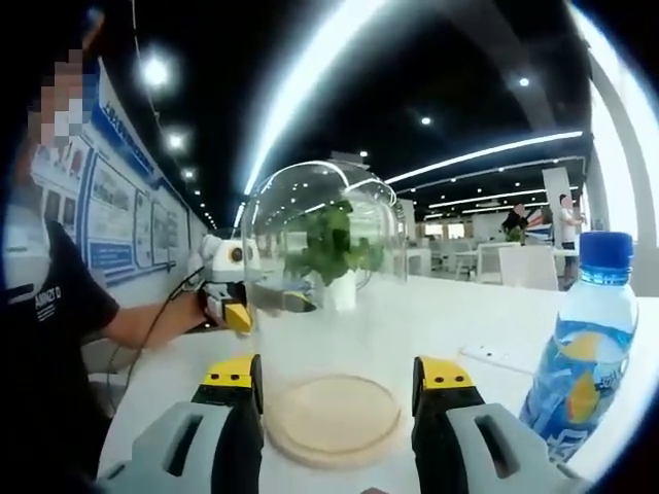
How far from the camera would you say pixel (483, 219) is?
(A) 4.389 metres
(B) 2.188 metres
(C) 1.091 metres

A

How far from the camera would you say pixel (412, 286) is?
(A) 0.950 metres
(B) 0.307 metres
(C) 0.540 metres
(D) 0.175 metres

A

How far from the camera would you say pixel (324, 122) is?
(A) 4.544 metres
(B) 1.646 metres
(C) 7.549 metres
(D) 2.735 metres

D

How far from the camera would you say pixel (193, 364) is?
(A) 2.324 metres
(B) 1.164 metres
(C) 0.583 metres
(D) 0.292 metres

D

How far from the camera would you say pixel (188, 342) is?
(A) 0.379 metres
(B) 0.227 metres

A

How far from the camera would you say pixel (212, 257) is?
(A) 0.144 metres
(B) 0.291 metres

B

